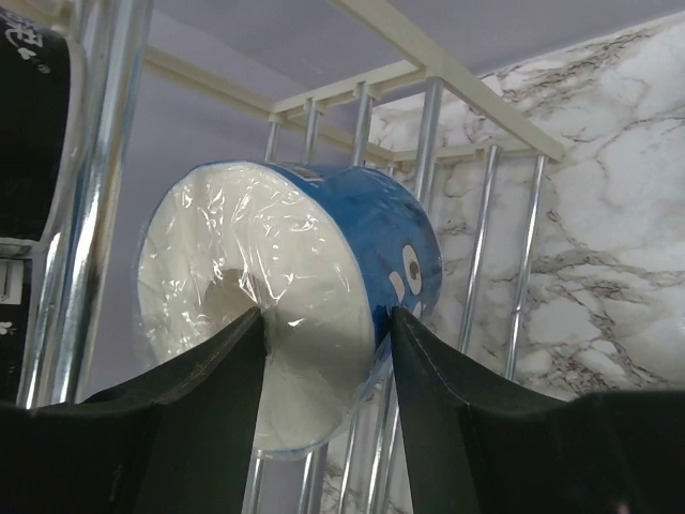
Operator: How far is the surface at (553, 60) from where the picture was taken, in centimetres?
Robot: 39.2 centimetres
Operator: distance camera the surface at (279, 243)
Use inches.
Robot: 5.3 inches
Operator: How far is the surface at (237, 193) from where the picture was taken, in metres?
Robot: 0.141 metres
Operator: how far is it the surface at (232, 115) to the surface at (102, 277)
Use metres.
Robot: 0.377 metres
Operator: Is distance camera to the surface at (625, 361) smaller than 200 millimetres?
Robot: no
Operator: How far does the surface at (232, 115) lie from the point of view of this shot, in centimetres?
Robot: 47.0 centimetres
